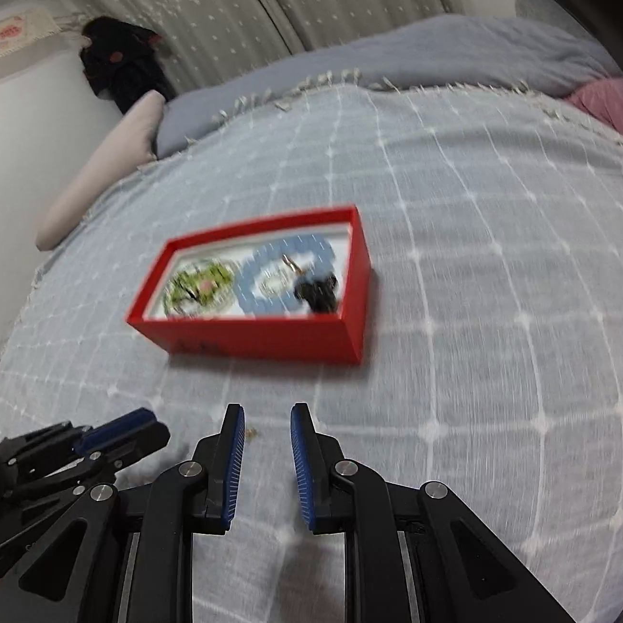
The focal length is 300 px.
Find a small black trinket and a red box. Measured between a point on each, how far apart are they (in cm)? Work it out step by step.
Small black trinket: pixel (316, 291), depth ~ 16.3 cm
Red box: pixel (332, 338), depth ~ 16.1 cm
Difference in the image plane ~ 2.8 cm
Depth difference = 16.3 - 16.1 = 0.2 cm
Total distance = sqrt(difference in the image plane**2 + depth difference**2) = sqrt(2.8**2 + 0.2**2) = 2.8 cm
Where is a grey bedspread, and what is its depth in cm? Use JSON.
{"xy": [502, 377], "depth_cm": 13.4}
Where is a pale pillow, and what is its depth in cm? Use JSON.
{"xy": [127, 148], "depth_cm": 67.9}
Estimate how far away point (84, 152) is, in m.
1.383
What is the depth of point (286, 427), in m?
0.184
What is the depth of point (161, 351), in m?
0.275
